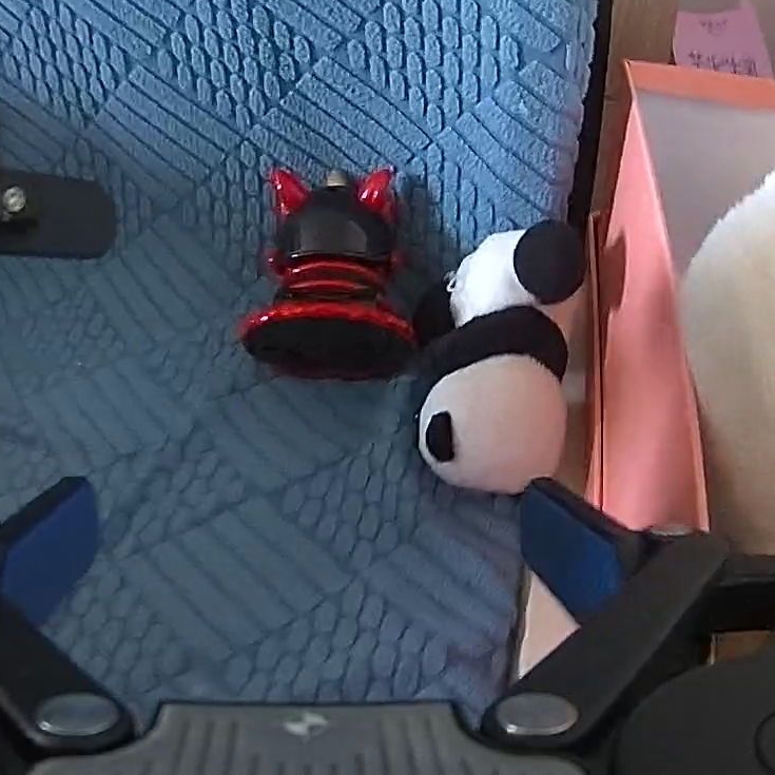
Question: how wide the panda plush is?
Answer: Around 5.6cm

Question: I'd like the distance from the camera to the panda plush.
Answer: Around 27.9cm

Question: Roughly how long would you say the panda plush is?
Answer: Around 9.7cm

